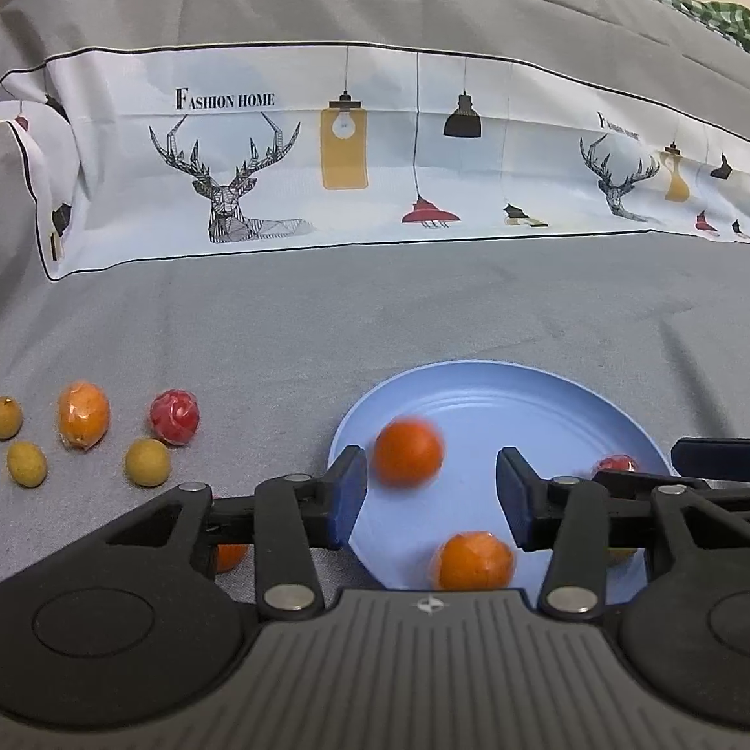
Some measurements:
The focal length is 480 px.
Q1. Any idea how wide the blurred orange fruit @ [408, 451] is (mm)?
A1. About 37 mm

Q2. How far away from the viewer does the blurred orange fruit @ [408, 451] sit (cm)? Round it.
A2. About 25 cm

